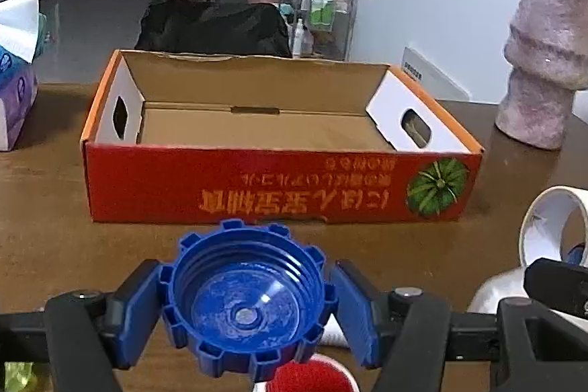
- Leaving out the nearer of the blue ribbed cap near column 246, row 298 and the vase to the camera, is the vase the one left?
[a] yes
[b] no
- a
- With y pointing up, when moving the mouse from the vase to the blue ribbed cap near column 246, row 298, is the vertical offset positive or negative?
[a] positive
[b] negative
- b
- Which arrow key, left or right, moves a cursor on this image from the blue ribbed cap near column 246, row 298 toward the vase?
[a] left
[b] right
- b
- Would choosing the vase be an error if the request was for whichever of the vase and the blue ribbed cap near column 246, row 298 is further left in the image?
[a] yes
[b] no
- a
